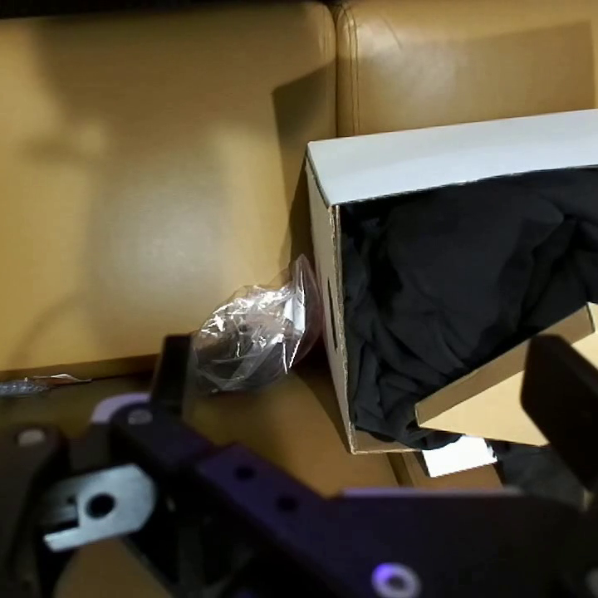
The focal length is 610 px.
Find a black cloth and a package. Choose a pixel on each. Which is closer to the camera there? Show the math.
Black cloth: pixel (476, 260), depth ≈ 55.6 cm
Package: pixel (258, 333), depth ≈ 85.9 cm
Depths: 55.6 < 85.9
Answer: black cloth
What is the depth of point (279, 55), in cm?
78.1
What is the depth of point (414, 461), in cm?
74.0
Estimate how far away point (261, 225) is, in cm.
84.1
